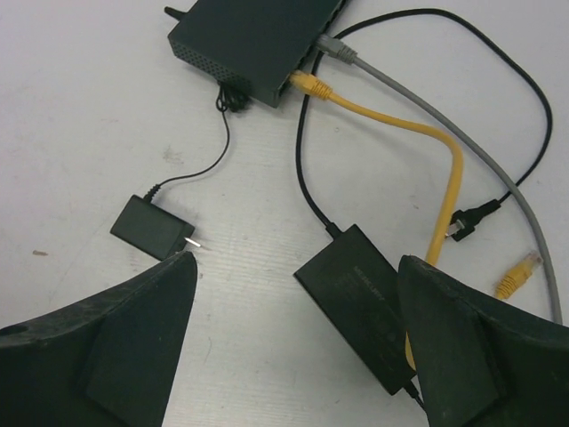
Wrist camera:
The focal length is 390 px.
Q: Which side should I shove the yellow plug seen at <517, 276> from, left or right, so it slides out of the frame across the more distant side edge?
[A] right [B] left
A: A
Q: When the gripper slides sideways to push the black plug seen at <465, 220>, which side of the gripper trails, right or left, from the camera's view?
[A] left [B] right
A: A
